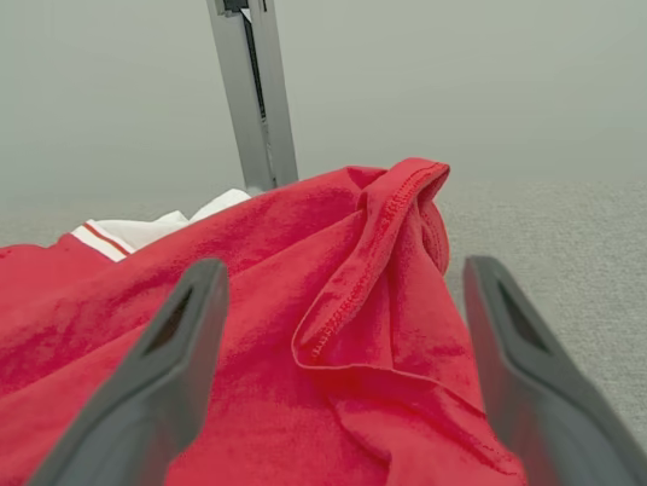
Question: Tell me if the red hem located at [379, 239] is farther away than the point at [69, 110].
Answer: Nope

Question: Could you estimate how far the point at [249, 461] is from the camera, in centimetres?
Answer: Looking through the camera, the point at [249, 461] is about 24.0 centimetres away.

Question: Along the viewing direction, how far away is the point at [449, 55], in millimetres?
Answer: The range from the camera to the point at [449, 55] is 682 millimetres.

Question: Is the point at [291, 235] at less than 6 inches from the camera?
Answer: Nope

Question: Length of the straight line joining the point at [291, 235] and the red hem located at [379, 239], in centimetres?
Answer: Between the point at [291, 235] and the red hem located at [379, 239], the distance is 5.8 centimetres.

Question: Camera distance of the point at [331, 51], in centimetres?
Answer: The depth of the point at [331, 51] is 69.8 centimetres.

